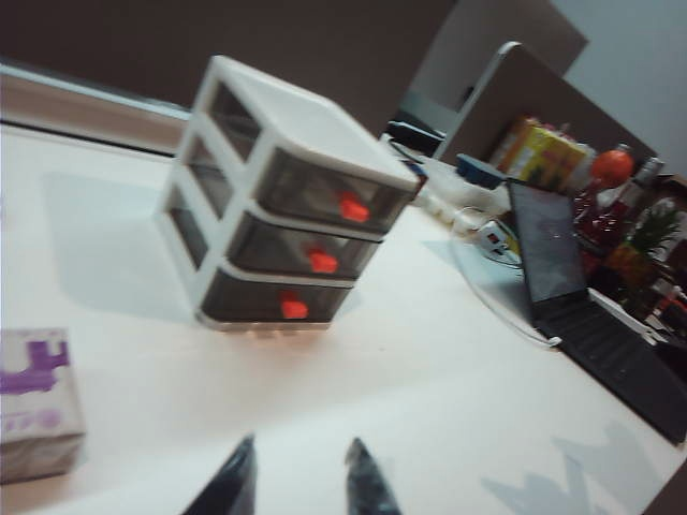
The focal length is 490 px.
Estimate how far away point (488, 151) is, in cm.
112.6
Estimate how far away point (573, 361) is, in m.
0.68
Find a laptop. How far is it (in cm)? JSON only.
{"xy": [580, 291], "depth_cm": 87.1}
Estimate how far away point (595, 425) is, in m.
0.55
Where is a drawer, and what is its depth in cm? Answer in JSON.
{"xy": [291, 205], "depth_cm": 33.9}
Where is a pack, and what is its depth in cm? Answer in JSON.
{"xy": [34, 402], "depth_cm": 22.5}
